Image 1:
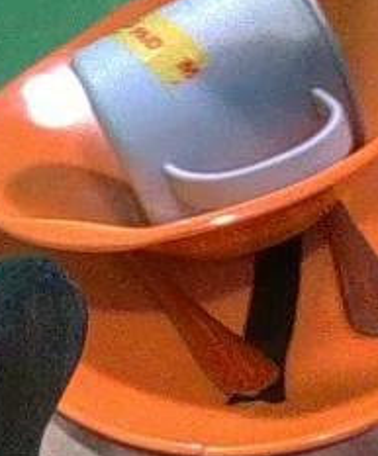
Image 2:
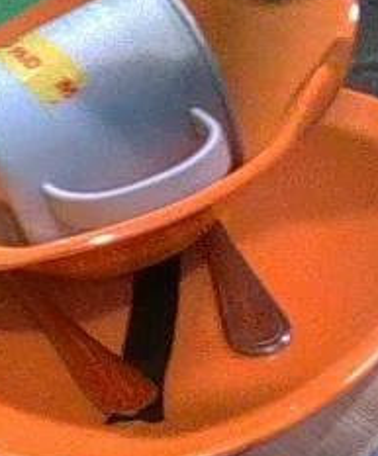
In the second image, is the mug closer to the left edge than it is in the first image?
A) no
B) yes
B
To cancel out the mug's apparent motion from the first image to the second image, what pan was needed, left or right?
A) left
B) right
A
